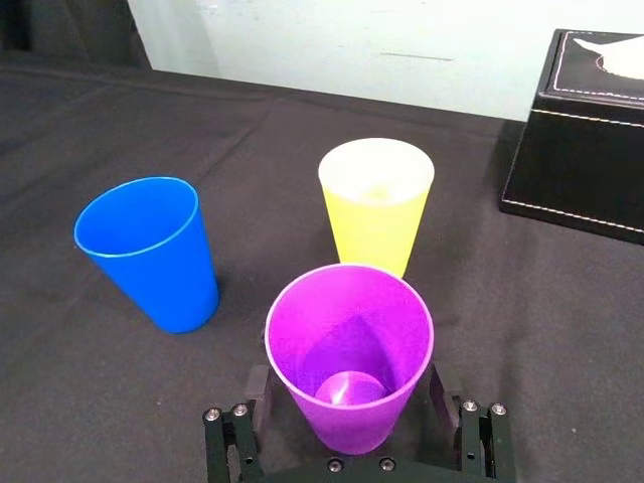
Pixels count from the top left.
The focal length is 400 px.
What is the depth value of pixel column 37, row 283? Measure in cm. 29.0 centimeters.
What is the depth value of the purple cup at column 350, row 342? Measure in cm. 20.4 centimeters.
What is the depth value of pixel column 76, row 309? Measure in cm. 27.1 centimeters.
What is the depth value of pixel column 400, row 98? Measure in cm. 71.5 centimeters.
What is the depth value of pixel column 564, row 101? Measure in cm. 23.8 centimeters.
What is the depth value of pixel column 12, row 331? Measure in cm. 26.0 centimeters.
